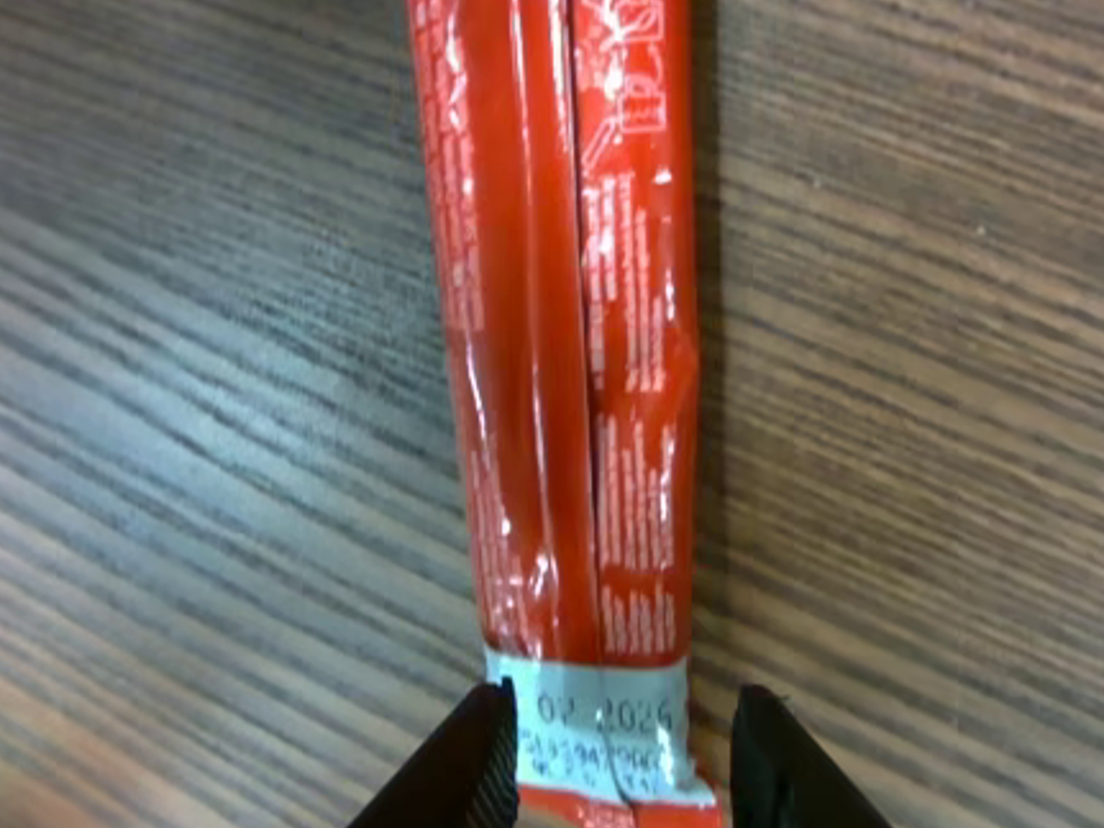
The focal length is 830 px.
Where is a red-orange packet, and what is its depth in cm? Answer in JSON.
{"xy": [546, 34], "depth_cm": 8.2}
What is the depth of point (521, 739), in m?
0.10
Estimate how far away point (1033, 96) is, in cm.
8.0
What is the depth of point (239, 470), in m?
0.12
